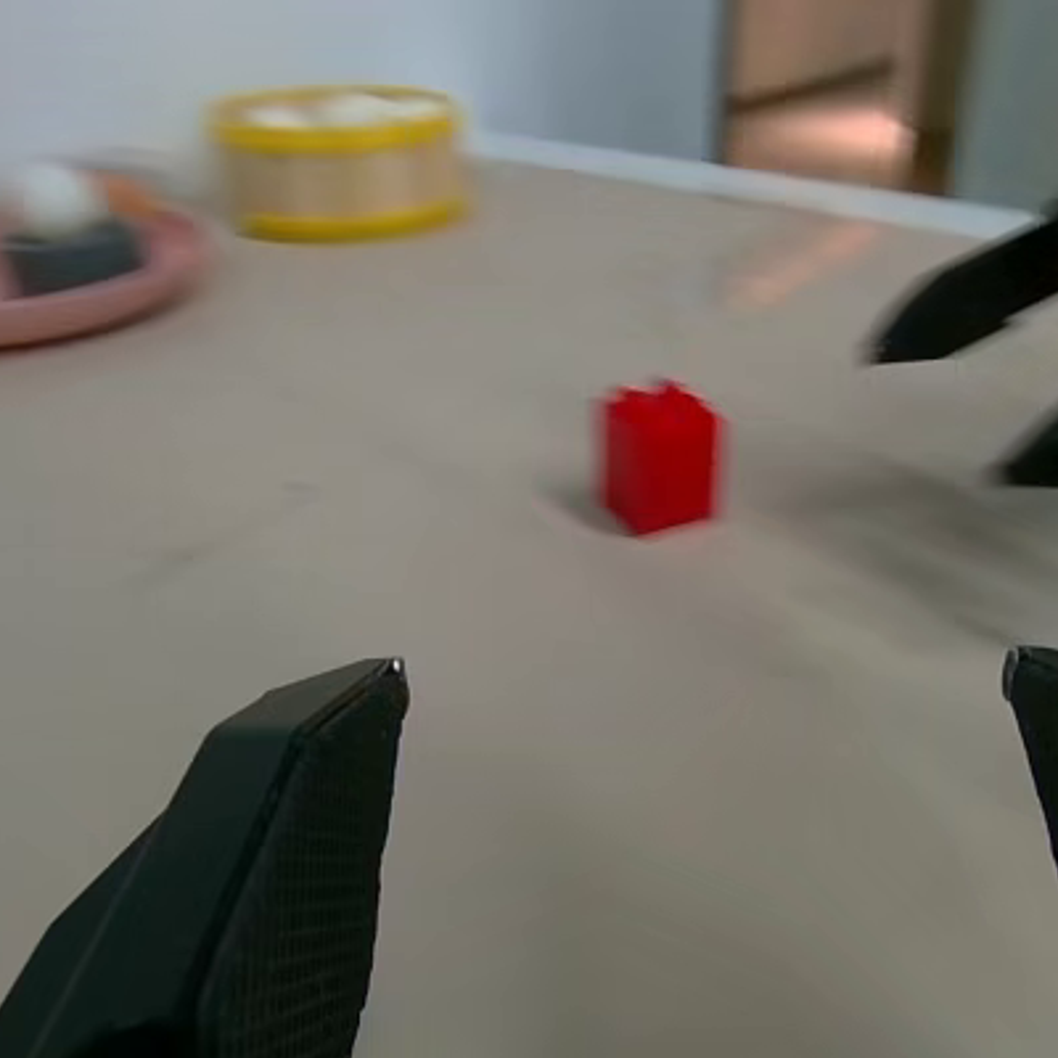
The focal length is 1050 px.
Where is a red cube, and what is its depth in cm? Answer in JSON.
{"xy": [659, 443], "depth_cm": 33.2}
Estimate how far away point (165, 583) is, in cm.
33.4
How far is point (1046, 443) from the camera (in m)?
0.285
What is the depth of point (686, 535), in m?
0.352
